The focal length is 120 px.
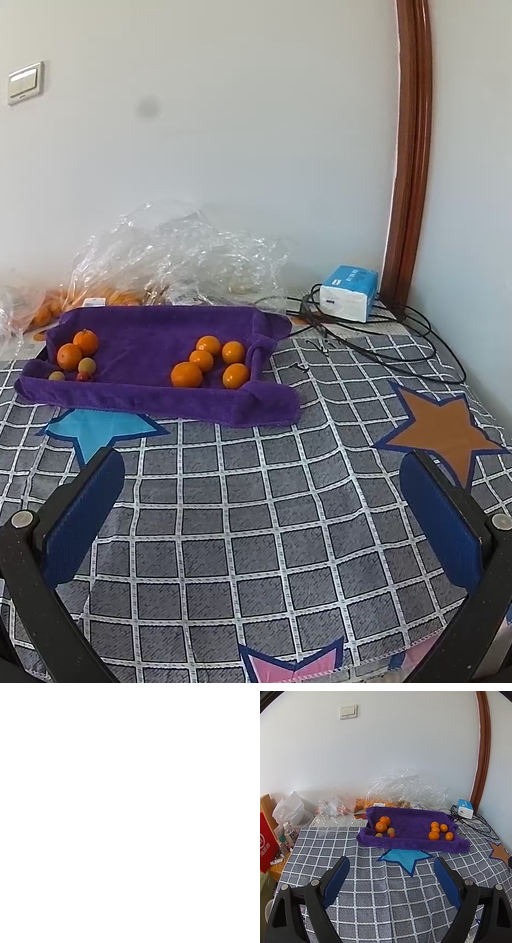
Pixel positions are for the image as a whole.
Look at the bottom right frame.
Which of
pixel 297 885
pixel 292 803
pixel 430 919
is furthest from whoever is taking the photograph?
pixel 292 803

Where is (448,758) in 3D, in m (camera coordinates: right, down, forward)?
(0.342, -0.338, 0.549)

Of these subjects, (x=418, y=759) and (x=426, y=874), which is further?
(x=418, y=759)

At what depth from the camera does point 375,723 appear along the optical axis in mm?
457

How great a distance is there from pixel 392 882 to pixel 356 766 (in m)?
0.540

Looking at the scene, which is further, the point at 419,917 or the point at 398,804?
the point at 398,804

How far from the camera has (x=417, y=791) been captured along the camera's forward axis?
1.897ft

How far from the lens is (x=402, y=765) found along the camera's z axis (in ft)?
1.869

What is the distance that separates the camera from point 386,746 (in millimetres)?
519

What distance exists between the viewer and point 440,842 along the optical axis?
341 mm

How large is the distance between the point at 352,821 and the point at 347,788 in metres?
0.256

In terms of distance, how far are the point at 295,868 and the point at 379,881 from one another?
259 millimetres

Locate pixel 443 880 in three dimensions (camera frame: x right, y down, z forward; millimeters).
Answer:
(48, 52, 82)

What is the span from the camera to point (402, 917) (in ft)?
0.598

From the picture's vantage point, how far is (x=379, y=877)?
27.4cm

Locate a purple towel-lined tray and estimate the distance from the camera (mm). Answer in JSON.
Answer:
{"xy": [413, 845], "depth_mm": 352}

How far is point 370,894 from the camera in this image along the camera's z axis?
0.753ft

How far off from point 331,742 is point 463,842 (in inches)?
28.88
